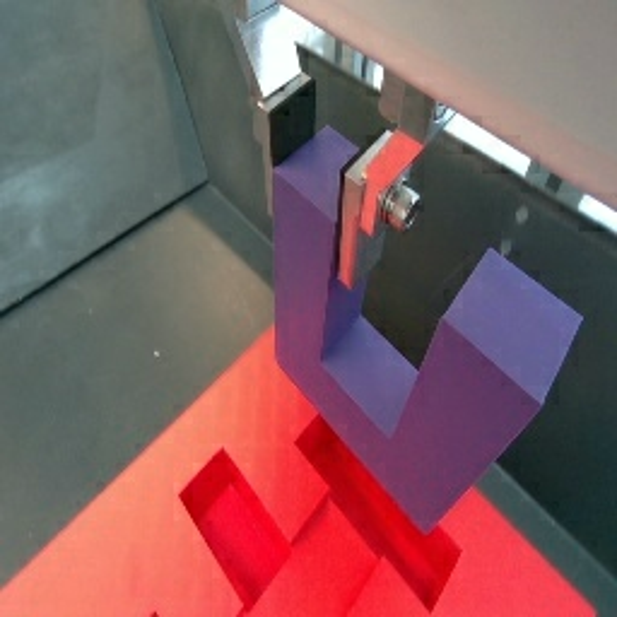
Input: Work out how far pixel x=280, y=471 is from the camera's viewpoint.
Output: 23.4 centimeters
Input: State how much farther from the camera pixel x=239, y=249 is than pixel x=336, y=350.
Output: 22.7 centimeters
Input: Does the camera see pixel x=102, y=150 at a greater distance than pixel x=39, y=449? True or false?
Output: true
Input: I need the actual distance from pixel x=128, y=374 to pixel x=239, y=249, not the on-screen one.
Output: 14.8 centimeters
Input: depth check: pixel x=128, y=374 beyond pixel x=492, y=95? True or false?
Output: true
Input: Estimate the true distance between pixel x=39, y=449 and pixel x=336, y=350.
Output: 25.5 centimeters
